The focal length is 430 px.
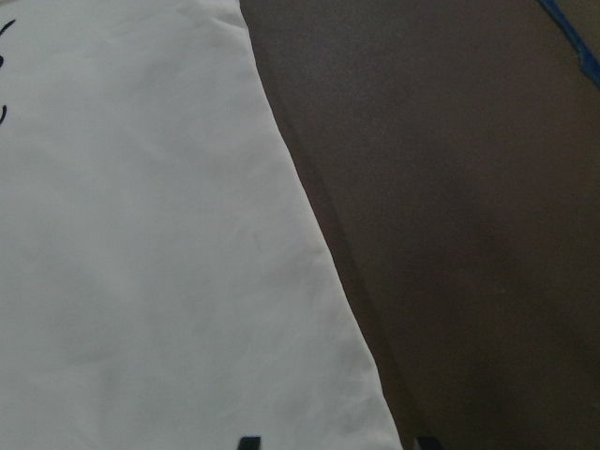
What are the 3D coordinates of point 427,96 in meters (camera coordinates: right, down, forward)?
(0.064, -0.065, 0.219)

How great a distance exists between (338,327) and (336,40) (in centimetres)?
15.5

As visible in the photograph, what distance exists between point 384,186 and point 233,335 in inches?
3.86

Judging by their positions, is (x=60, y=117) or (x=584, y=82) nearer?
(x=584, y=82)

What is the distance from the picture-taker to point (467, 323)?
18.1 centimetres

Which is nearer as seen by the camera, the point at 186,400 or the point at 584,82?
the point at 186,400

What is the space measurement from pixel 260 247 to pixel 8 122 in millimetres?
175

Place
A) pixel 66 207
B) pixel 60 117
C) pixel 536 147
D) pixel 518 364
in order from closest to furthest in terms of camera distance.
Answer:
pixel 518 364 < pixel 536 147 < pixel 66 207 < pixel 60 117

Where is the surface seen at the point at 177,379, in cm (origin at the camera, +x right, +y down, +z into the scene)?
(-5.4, 6.8, 19.0)

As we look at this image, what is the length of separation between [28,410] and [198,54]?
19.9 cm

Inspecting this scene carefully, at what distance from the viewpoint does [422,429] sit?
17.1cm

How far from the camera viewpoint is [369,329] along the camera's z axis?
186mm

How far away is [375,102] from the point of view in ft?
0.730

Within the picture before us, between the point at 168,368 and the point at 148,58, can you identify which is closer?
the point at 168,368

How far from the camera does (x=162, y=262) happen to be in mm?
209

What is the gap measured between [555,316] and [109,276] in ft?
0.659

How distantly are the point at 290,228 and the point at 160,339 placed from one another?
0.255 feet

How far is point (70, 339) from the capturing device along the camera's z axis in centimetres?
20.3

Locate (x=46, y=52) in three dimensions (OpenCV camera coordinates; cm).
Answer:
(-15.8, -10.6, 26.7)

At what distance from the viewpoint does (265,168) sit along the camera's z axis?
217 mm

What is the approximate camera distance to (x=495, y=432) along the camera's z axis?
0.167 meters

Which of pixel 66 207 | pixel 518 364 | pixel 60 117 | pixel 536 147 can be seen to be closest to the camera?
pixel 518 364

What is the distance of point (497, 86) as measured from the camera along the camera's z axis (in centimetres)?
21.5
